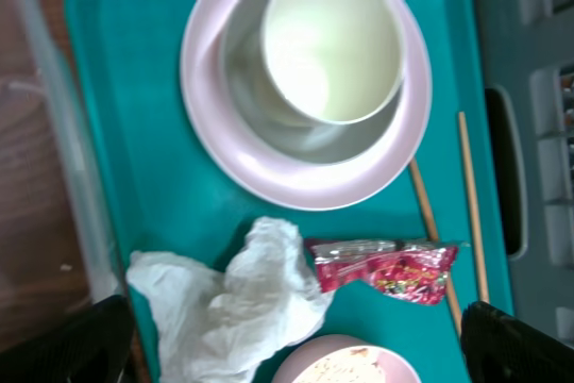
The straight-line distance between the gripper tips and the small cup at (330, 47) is thirteen centimetres.
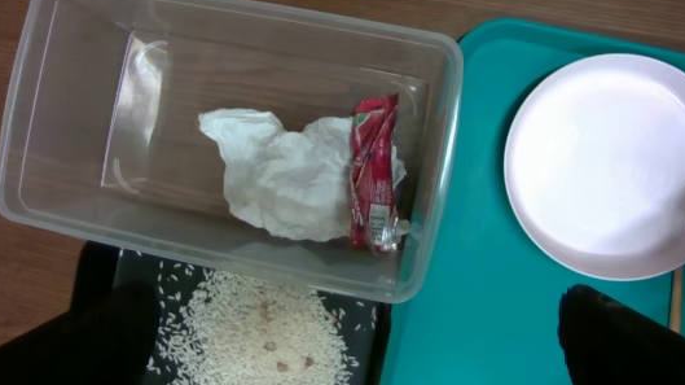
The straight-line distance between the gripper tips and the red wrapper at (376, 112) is twenty-eight centimetres.
